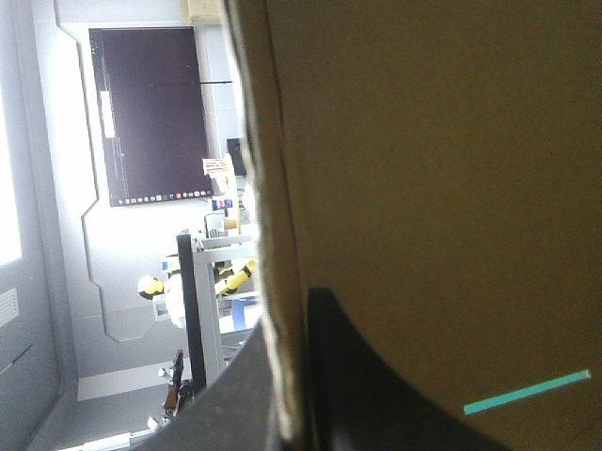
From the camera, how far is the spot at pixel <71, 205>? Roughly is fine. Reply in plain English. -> The spot at pixel <71, 205> lies at roughly 456 cm from the camera.
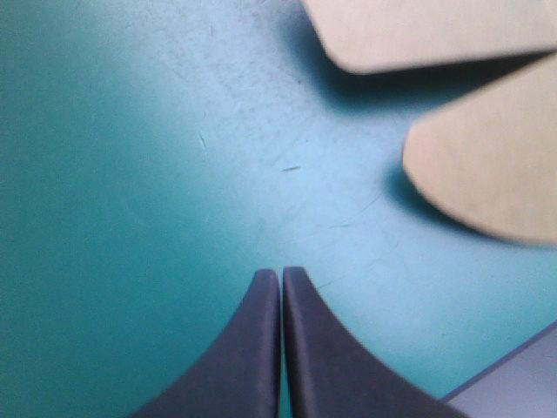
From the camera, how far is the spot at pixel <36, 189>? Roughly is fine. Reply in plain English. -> The spot at pixel <36, 189> lies at roughly 23 cm from the camera.
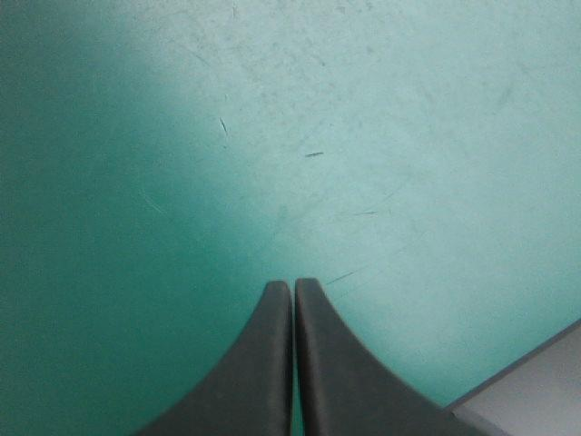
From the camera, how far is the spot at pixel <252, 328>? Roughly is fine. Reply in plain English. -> The spot at pixel <252, 328> lies at roughly 9 cm from the camera.
